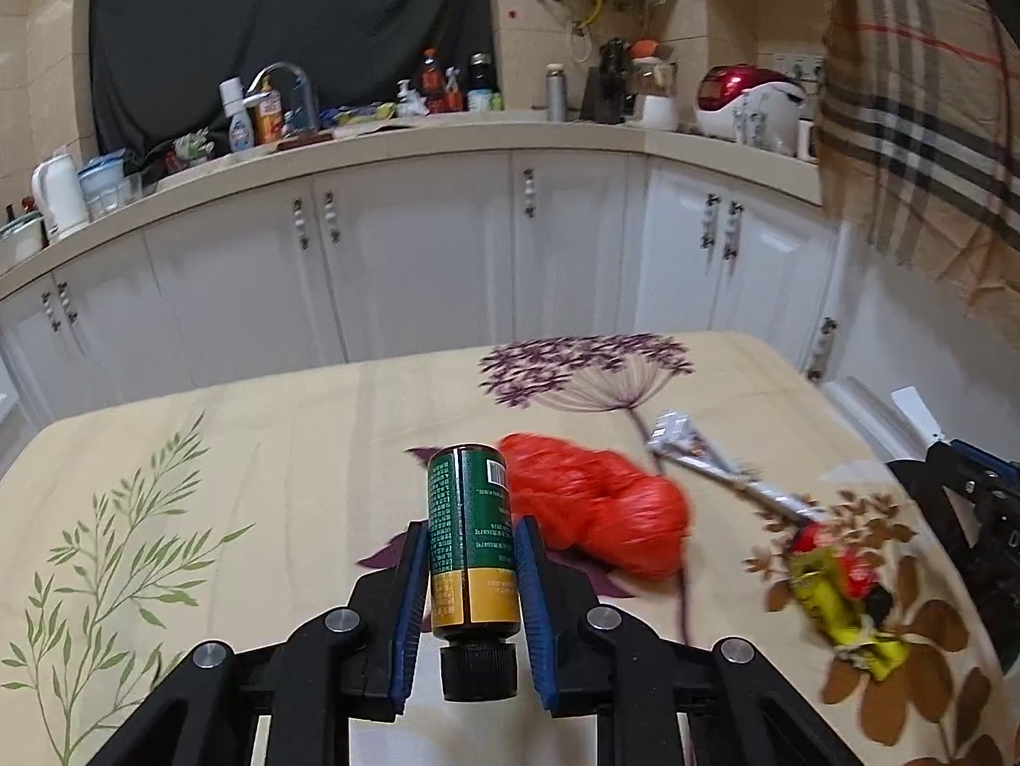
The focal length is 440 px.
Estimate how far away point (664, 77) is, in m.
0.867
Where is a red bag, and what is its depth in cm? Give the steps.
Position in the image: (595, 502)
Opposite edges: (577, 546), (607, 451)
Size in the image = sqrt((607 - 577)^2 + (546 - 451)^2) = 100 px
True size: about 4.4 cm
Distance = focal length * true size / size in the image = 440 * 4.4 / 100 = 19.4 cm
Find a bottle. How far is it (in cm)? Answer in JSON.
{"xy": [241, 137], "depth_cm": 110.1}
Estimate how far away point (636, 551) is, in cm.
16.6
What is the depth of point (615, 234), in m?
1.005
